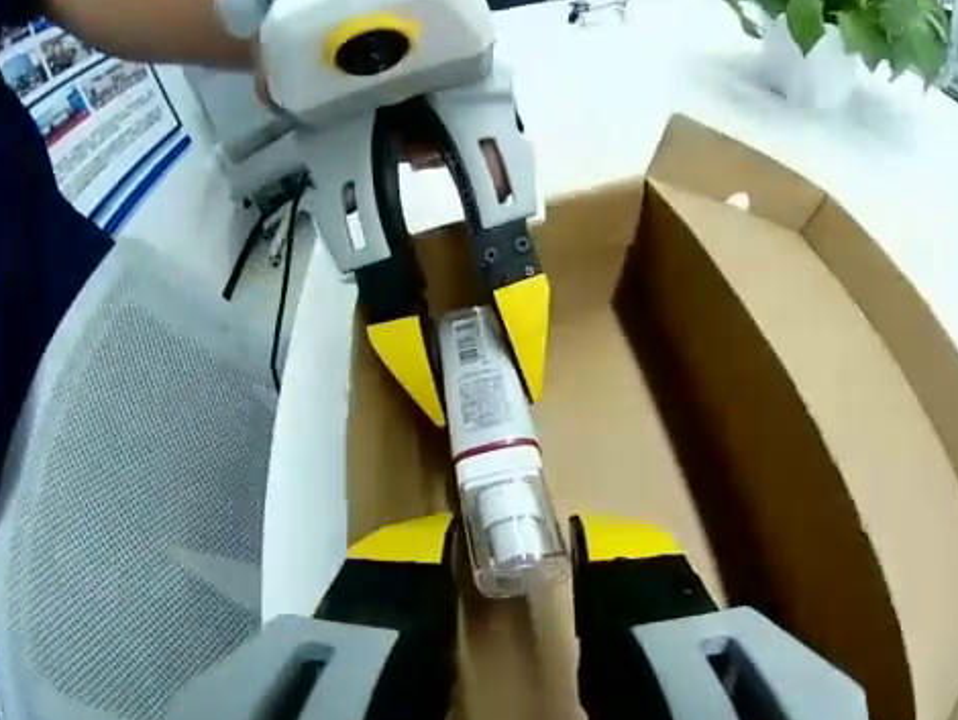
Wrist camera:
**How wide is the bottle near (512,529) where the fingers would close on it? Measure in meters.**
Roughly 0.03 meters.

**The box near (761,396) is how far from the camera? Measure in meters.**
That's 0.14 meters.

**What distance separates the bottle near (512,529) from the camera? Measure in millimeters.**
Its depth is about 111 millimeters.

